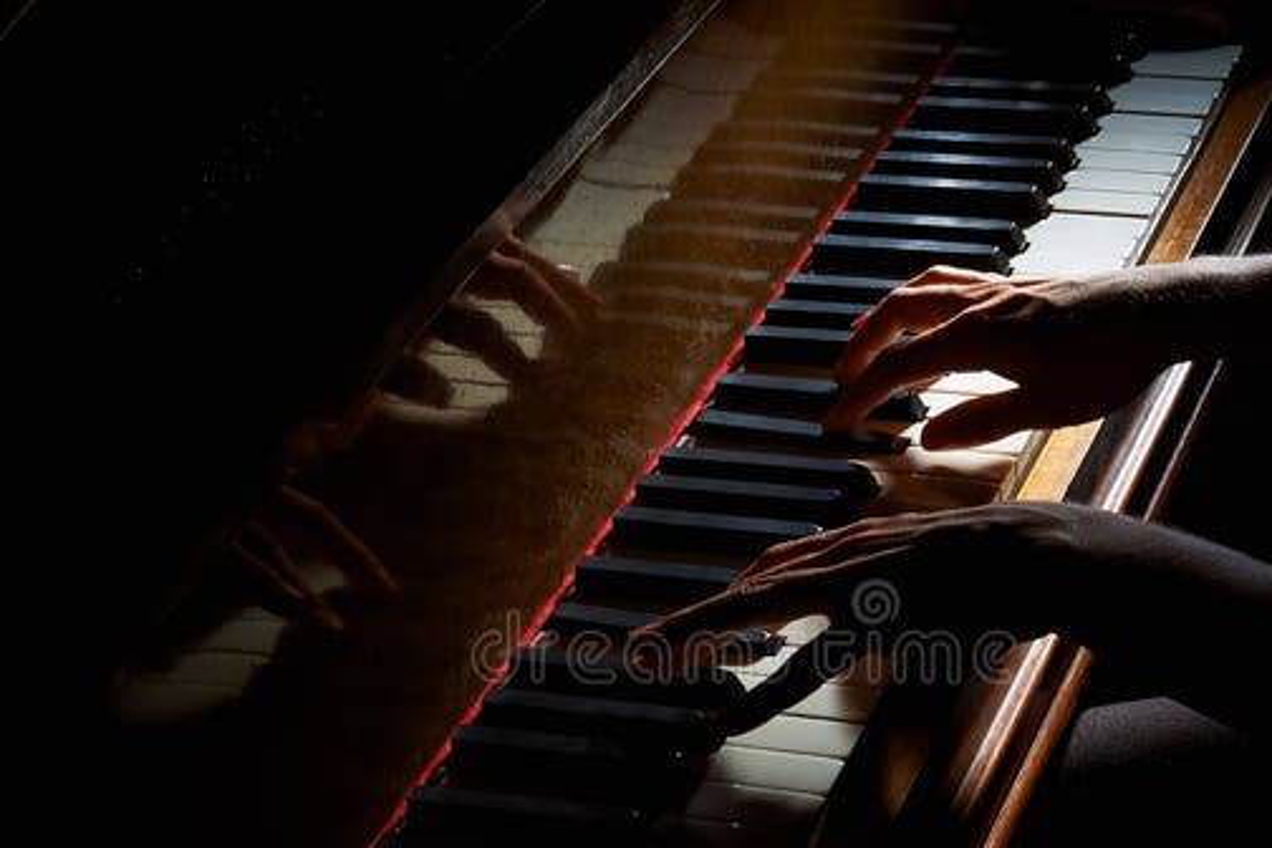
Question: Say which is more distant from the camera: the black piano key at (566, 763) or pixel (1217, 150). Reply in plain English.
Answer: Of the black piano key at (566, 763) and pixel (1217, 150), the more distant from the viewpoint is pixel (1217, 150).

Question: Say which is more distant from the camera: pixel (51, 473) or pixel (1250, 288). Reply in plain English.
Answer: Of pixel (51, 473) and pixel (1250, 288), the more distant from the viewpoint is pixel (1250, 288).

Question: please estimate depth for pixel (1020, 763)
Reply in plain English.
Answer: From where the picture was taken, pixel (1020, 763) is about 0.893m away.

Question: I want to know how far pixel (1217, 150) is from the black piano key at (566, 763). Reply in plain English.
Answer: From pixel (1217, 150) to the black piano key at (566, 763) it is 0.503m.

